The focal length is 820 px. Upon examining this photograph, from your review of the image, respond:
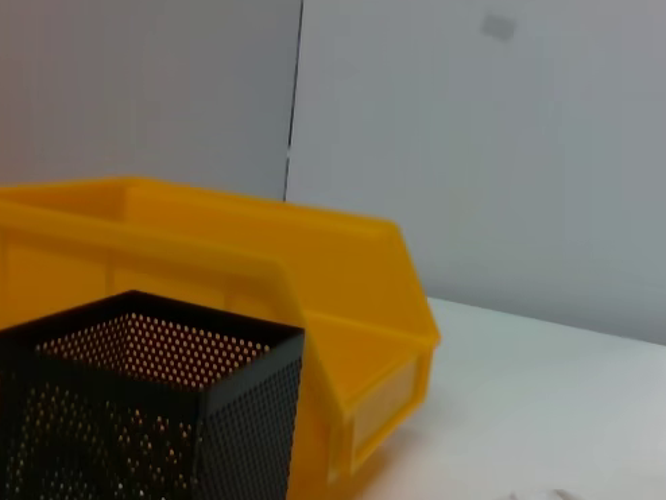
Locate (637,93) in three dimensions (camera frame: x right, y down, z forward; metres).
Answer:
(0.272, -0.140, 0.736)

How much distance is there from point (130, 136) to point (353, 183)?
0.290m

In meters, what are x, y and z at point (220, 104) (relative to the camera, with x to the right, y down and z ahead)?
(-0.099, -0.128, 0.725)

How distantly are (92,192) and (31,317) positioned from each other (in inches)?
4.41

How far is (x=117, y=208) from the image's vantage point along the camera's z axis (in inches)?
20.04

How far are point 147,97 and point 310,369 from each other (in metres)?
0.365

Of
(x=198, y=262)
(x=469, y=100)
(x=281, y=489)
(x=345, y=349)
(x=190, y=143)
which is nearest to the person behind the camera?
(x=281, y=489)

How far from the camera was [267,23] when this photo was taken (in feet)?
2.558

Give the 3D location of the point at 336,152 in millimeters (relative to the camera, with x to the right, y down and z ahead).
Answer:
(4, -101, 852)

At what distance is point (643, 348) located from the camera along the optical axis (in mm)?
691

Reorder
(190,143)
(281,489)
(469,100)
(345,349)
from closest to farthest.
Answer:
(281,489) → (345,349) → (190,143) → (469,100)

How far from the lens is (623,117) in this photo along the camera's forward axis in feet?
2.435

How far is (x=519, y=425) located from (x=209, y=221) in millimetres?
226

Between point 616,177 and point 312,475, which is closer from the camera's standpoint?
point 312,475

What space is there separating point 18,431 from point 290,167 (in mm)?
649

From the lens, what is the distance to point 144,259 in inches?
14.26

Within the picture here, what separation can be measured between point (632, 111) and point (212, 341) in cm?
56.6

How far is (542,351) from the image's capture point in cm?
65.4

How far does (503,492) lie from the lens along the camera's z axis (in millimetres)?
414

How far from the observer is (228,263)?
34.3 centimetres

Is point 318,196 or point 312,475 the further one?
point 318,196

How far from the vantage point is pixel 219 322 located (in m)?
0.292
